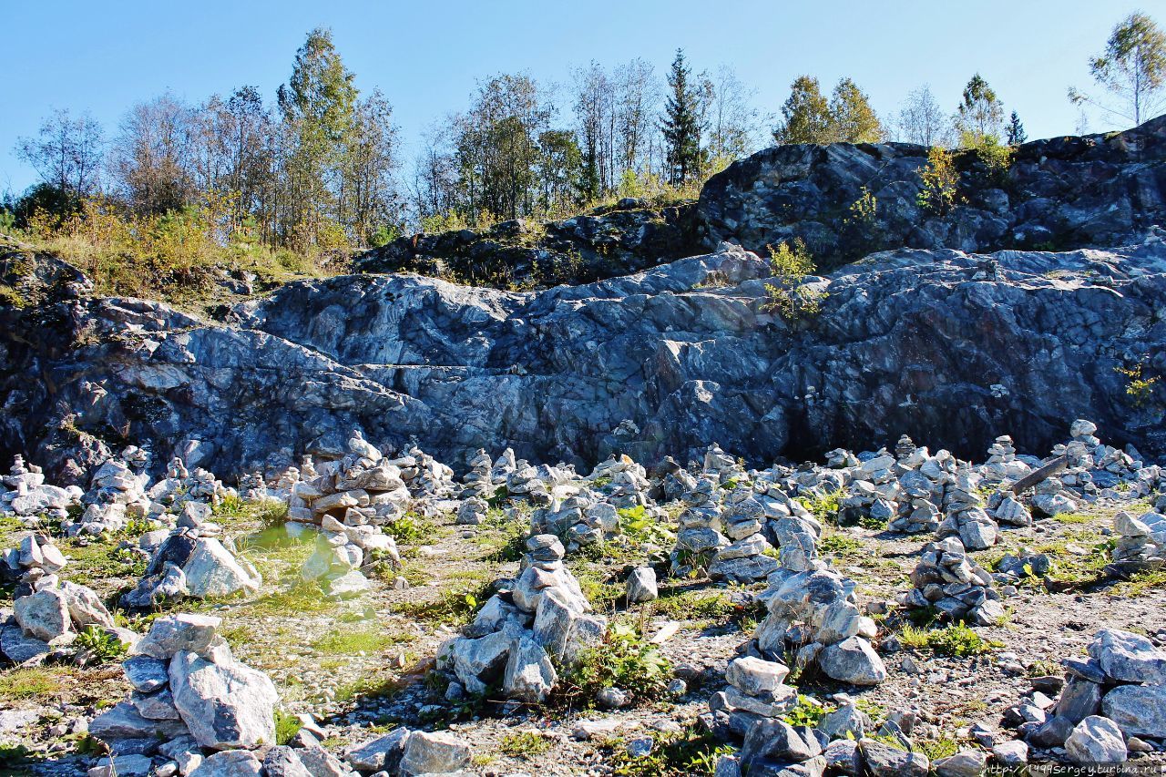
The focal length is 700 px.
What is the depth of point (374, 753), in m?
2.97
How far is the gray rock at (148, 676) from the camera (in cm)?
306.6
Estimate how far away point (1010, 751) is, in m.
2.82
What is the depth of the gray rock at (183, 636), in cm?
317.4
